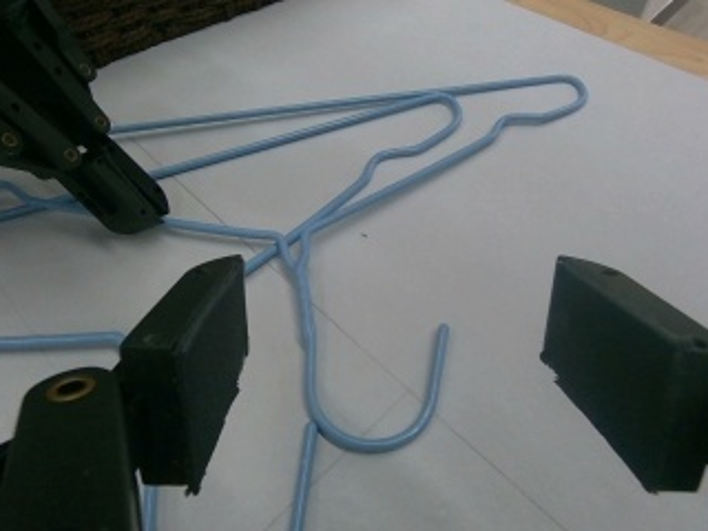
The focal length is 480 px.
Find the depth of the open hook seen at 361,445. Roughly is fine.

Roughly 7 inches

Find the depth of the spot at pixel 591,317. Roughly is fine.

Roughly 3 inches

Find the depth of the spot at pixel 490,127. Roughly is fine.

Roughly 11 inches

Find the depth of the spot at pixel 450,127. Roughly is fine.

Roughly 11 inches

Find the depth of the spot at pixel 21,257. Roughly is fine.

Roughly 9 inches

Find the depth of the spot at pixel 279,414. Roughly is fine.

Roughly 7 inches

